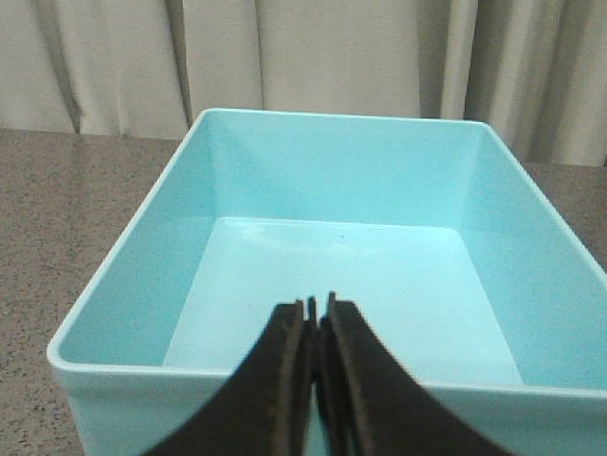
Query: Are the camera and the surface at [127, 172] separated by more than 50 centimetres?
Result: yes
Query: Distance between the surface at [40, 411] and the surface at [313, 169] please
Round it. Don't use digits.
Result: twenty-seven centimetres
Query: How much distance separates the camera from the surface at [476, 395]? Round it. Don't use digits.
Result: twenty-one centimetres
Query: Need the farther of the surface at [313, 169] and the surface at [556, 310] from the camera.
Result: the surface at [313, 169]
